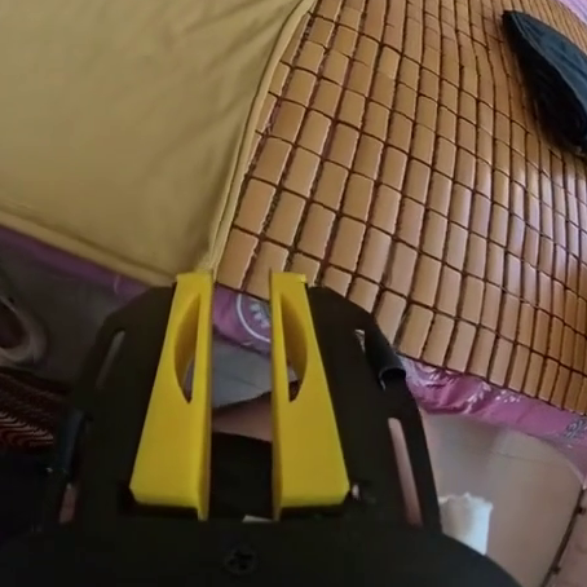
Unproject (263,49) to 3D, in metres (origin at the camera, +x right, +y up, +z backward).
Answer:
(-0.020, 0.204, -0.262)

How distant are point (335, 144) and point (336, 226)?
68mm

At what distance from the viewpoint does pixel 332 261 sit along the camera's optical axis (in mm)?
249

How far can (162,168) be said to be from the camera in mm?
225

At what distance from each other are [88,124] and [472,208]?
0.319 m

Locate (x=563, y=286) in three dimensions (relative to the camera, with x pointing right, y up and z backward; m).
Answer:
(0.278, 0.004, -0.318)

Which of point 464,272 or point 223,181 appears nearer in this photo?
point 223,181

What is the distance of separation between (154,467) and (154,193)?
0.200 metres

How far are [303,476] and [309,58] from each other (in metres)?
0.315

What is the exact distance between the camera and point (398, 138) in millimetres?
283

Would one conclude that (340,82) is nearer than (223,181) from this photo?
No

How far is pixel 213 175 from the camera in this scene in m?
0.233

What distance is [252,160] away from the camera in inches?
9.70

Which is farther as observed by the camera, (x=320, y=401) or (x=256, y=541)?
(x=320, y=401)

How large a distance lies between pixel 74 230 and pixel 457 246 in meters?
0.288

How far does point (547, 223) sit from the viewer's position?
323 mm

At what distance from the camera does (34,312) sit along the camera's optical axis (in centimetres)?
61.2

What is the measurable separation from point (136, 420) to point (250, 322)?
0.568ft

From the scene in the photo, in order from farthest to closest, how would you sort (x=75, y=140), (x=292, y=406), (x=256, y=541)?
(x=75, y=140) → (x=292, y=406) → (x=256, y=541)

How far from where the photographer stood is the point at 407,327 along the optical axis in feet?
0.852

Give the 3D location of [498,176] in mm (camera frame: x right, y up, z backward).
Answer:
(200, 108, -311)

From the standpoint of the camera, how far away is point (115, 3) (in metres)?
0.234

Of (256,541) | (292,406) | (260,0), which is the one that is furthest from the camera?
(260,0)
